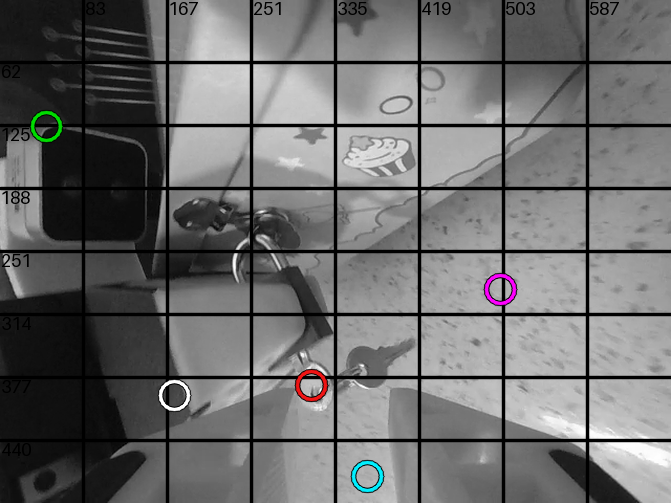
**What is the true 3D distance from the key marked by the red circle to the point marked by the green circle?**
approx. 124 millimeters

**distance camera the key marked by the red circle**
approx. 123 millimeters

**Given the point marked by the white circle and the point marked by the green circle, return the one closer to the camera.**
the point marked by the white circle

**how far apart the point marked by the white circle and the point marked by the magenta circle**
approx. 118 millimeters

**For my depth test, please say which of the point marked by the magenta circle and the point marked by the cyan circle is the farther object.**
the point marked by the cyan circle

